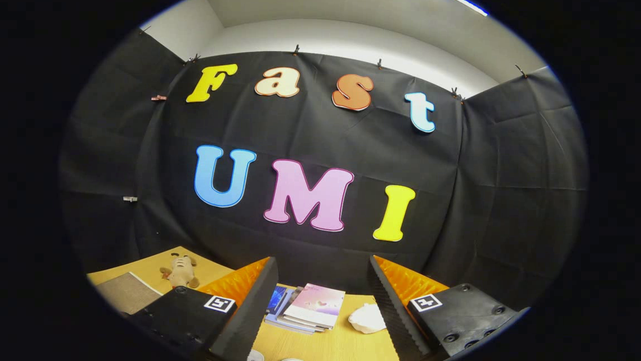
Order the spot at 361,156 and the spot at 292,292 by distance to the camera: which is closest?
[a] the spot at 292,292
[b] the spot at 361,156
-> a
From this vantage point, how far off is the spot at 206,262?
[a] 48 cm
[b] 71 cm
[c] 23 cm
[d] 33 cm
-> b
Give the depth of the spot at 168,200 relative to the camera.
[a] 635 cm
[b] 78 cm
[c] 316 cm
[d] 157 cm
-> b
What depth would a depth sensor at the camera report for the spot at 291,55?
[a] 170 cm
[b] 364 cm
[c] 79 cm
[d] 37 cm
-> c
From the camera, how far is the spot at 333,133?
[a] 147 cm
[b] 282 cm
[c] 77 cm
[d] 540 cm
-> c
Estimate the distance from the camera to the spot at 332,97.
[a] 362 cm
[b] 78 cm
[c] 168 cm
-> b
